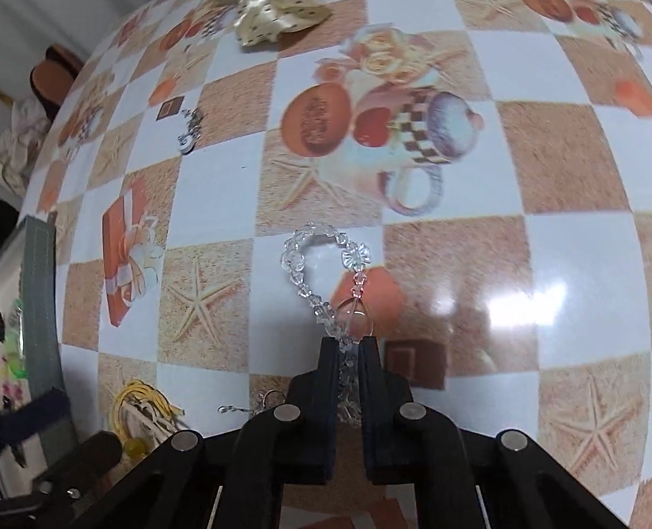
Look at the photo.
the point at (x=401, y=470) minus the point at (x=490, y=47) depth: -8.5 cm.
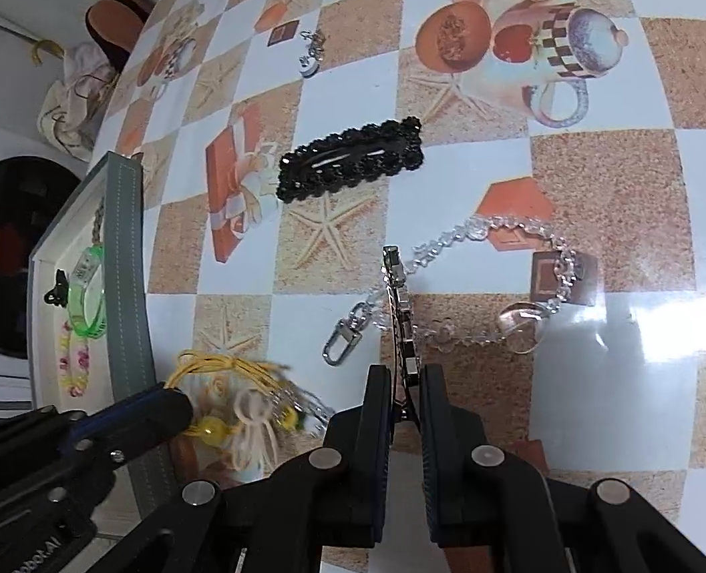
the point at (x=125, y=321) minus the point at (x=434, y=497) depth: 18.2 cm.
